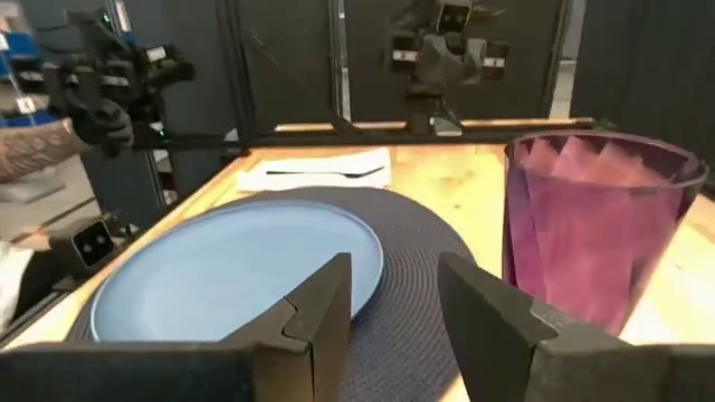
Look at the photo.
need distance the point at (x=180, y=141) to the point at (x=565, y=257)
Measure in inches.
About 31.8 inches, straight-line.
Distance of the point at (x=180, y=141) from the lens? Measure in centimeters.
The camera is 79.5 centimeters from the point at (x=180, y=141).
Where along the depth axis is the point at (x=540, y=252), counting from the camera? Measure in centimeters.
Roughly 19.0 centimeters from the viewpoint.
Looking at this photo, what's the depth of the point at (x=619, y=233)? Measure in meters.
Maybe 0.165 meters.
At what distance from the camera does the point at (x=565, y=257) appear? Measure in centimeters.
The point at (x=565, y=257) sits about 18.2 centimeters away.
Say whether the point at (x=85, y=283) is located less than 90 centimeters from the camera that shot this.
yes
